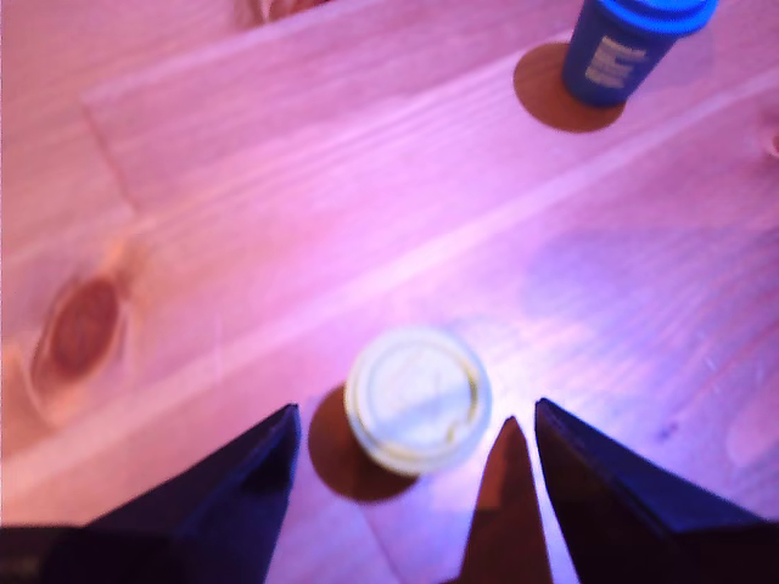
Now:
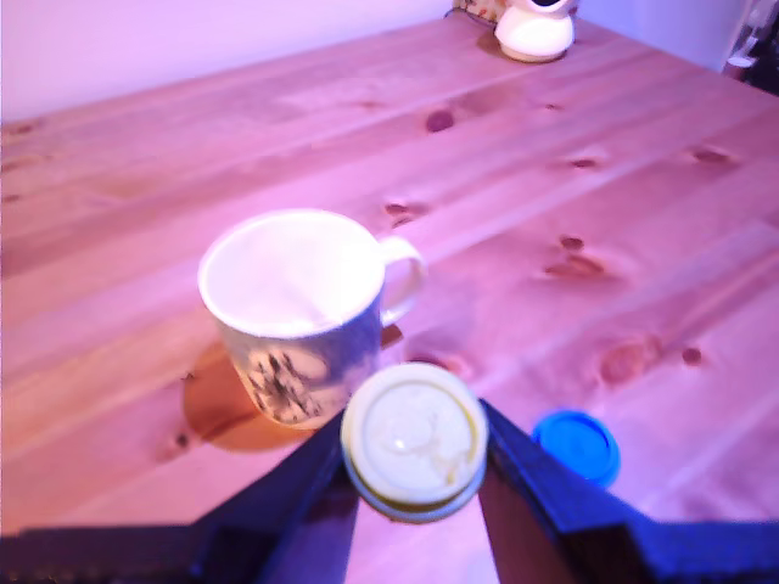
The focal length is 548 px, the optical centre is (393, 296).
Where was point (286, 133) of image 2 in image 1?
out of view
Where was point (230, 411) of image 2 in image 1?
out of view
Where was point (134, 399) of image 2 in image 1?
out of view
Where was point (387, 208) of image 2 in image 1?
out of view
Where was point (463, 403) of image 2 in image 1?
moved
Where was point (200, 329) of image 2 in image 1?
out of view
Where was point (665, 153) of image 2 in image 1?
out of view
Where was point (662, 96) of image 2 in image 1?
out of view
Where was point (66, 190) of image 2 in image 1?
out of view
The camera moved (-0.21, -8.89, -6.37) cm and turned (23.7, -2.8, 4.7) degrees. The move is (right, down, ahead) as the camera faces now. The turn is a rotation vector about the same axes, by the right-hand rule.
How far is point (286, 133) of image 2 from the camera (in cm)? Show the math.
In image 1: out of view, so can't triangulate
Estimated depth ≈ 49.4 cm
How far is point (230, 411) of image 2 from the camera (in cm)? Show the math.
In image 1: out of view, so can't triangulate
Estimated depth ≈ 29.1 cm
